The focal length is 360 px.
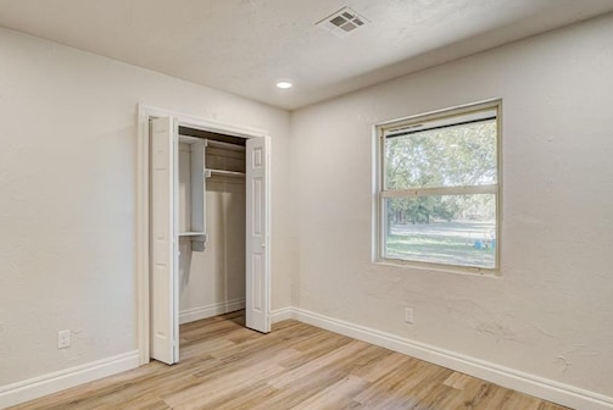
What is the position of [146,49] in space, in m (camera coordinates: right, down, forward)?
(-1.20, -1.16, 2.68)

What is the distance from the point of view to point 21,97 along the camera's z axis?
239cm

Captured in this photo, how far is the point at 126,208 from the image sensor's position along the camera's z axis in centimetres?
287

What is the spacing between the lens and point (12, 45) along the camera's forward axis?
236 cm

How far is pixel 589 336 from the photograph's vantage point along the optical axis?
2.36 meters

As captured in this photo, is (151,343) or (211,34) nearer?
(211,34)

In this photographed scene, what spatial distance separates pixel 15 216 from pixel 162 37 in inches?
62.2

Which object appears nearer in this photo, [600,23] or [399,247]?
[600,23]

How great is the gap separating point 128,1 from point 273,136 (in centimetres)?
220

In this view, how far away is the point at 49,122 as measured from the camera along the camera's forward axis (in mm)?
2498

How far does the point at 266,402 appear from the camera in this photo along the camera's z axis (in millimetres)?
2381

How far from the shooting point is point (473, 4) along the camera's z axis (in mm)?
2214

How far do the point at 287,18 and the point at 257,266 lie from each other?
2395mm

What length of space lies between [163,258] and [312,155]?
6.51 ft

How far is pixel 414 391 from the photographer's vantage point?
2.60 metres

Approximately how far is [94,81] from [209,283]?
2.57 metres

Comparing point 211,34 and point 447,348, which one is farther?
point 447,348

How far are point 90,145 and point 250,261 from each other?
1909 millimetres

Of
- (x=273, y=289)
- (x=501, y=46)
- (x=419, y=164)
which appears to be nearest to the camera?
(x=501, y=46)

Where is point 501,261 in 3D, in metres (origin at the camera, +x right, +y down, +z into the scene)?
(1.46, 0.43, 2.76)

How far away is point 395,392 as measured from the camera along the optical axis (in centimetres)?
257

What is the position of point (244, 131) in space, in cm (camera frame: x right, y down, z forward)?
(-65, -76, 373)

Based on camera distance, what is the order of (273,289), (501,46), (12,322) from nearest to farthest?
(12,322)
(501,46)
(273,289)
